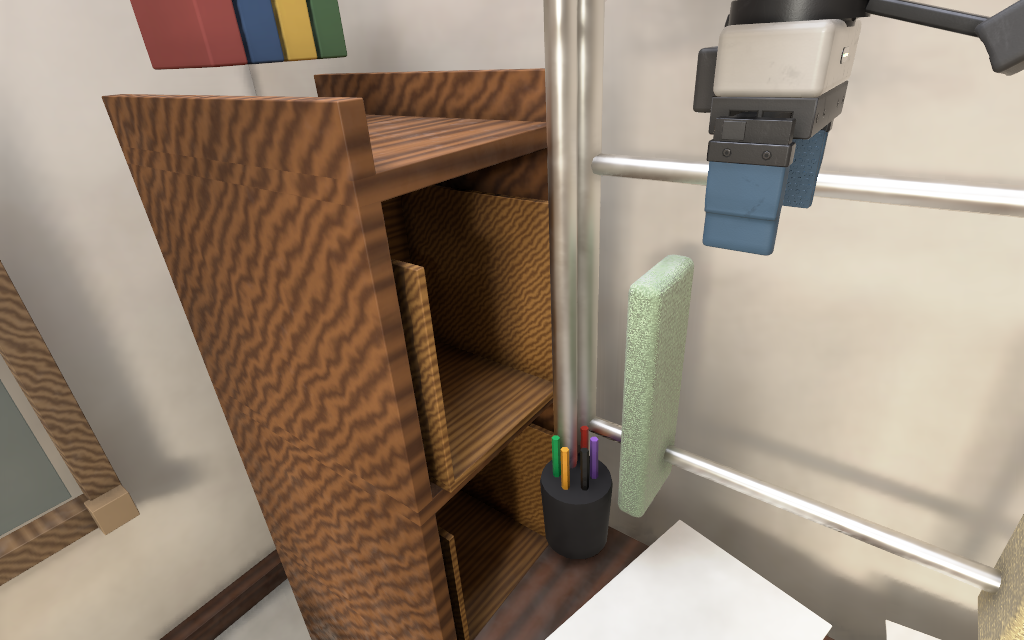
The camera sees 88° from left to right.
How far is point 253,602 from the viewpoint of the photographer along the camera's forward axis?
63.91 inches

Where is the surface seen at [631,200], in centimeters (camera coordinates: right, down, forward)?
(18.8, -18.8, 83.7)

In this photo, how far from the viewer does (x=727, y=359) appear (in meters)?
0.85

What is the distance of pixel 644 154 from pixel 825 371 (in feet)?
1.34

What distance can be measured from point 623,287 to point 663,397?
0.27 metres

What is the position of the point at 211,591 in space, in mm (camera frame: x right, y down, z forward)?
(-885, 800, 1566)

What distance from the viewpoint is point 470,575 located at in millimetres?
1089

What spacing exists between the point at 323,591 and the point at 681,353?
0.95 meters

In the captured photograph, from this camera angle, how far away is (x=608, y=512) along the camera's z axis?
802 mm

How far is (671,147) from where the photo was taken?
76.6cm

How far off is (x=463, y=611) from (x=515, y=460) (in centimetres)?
30.5

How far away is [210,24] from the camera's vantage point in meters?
0.67

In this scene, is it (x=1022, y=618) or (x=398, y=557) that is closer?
(x=1022, y=618)

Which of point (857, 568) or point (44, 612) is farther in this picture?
point (44, 612)

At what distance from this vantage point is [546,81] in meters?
0.57

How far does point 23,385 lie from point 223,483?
623 mm

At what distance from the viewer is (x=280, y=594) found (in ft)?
5.45

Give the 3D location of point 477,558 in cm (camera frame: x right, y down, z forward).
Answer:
(-7.3, 50.4, 112.4)

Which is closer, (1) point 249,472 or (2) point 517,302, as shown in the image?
(2) point 517,302

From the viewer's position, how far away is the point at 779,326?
77.7cm

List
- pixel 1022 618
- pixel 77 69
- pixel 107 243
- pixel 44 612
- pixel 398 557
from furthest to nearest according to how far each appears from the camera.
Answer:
pixel 44 612 → pixel 107 243 → pixel 77 69 → pixel 398 557 → pixel 1022 618

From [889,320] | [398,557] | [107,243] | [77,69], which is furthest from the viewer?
[107,243]

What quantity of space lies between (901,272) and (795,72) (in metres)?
0.53
